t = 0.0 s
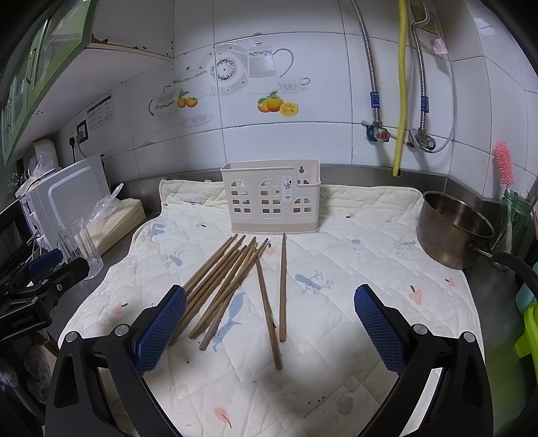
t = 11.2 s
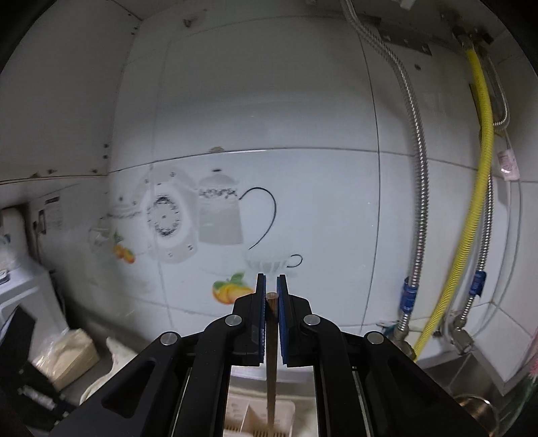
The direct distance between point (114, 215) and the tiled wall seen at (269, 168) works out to 29.8 centimetres.
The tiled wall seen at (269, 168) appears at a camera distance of 25.1 centimetres.
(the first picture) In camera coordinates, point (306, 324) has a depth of 24.1 centimetres.
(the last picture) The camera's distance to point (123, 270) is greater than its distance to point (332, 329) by 25.9 centimetres.
